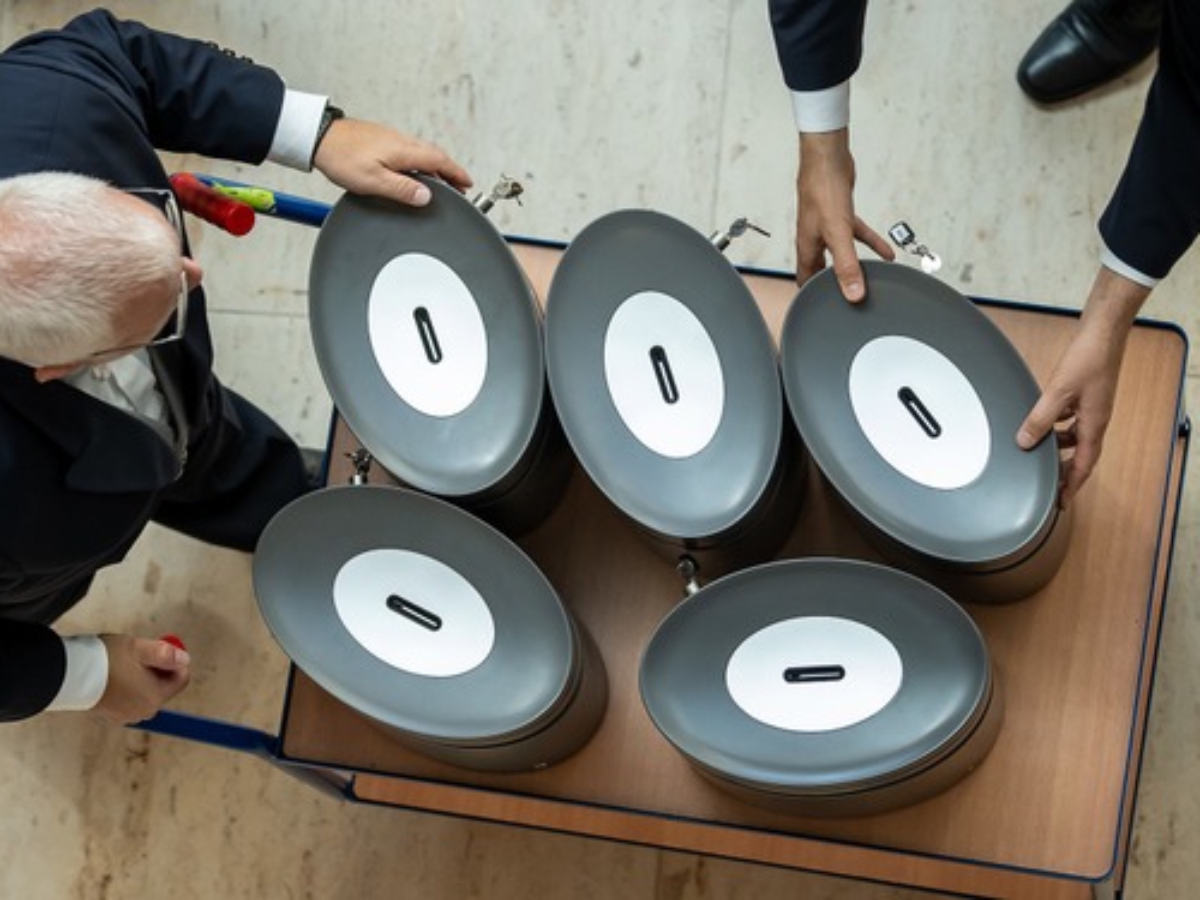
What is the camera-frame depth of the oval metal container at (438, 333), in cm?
370.9
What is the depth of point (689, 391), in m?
3.622
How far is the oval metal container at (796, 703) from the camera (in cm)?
353.5
